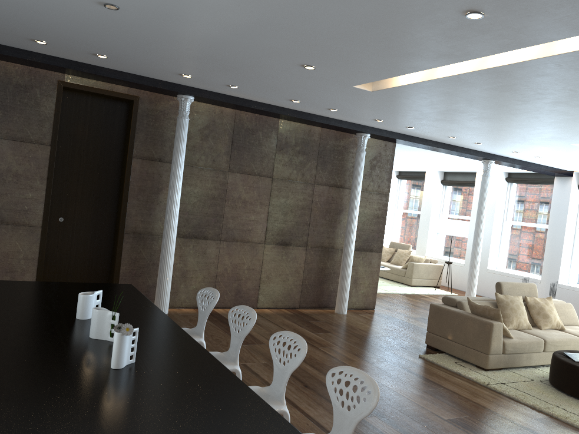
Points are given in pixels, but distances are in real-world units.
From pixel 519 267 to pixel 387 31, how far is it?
9.75m

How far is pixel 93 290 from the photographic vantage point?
4434 millimetres

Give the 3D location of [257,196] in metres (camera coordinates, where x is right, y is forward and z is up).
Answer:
(-0.48, 7.78, 0.30)

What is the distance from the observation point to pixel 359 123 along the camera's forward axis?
7984 mm

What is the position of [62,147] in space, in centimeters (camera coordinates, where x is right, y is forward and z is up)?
(-289, 664, 89)

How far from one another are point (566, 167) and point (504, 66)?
22.8ft

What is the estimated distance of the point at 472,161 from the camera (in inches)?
434

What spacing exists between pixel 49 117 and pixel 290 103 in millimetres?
3031

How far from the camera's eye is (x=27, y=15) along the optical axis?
447cm

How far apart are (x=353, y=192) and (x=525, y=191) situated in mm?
5852

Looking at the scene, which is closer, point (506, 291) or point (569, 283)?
point (506, 291)

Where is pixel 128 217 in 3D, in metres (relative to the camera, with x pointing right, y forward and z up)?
(-2.13, 6.88, -0.01)

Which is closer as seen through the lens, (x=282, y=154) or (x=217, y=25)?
(x=217, y=25)

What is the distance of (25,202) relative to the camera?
627 centimetres

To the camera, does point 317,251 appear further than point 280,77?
Yes

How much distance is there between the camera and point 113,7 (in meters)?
3.99

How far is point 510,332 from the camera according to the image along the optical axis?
258 inches

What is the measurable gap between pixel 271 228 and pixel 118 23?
4.15m

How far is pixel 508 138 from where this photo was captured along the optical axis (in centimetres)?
775

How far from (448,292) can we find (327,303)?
487 cm

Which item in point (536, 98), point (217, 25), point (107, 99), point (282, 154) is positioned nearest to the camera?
point (217, 25)

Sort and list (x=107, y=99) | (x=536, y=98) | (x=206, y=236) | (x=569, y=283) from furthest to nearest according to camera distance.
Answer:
(x=569, y=283) > (x=206, y=236) > (x=107, y=99) > (x=536, y=98)

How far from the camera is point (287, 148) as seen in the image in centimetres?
796
